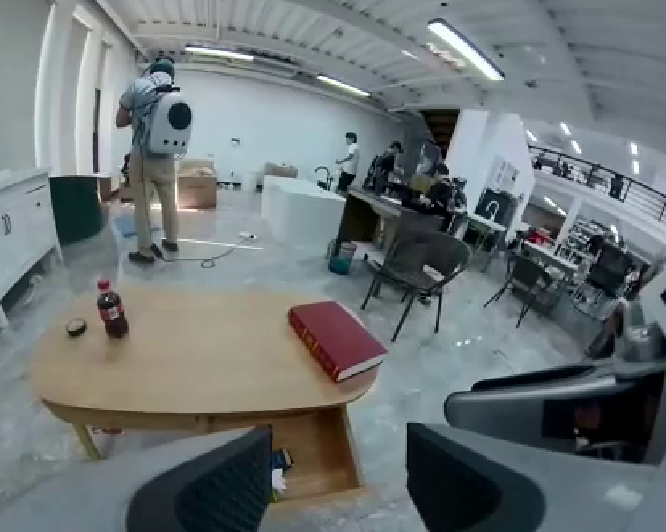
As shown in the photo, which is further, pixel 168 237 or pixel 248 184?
pixel 248 184

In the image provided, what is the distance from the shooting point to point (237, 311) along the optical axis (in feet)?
2.437

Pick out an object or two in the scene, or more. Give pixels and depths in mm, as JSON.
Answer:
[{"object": "drawer", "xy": [317, 454], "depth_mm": 487}]

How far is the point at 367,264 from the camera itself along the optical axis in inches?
106.13

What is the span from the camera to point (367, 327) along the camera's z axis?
1606mm

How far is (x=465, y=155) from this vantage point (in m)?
4.237

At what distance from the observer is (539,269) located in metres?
1.917

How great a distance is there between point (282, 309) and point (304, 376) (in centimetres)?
29.1

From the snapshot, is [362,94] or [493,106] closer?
[493,106]

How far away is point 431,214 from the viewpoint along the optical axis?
183.8 cm

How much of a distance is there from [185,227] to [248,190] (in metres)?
3.005

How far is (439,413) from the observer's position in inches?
40.13

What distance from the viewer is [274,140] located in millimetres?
5260

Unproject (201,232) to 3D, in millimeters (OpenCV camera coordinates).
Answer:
(-1457, -409, 2581)

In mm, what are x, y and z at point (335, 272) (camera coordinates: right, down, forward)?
(22, 59, 2311)

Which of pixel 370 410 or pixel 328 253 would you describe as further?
pixel 328 253

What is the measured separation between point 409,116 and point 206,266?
21.048 feet

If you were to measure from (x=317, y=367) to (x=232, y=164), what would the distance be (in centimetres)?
563.0
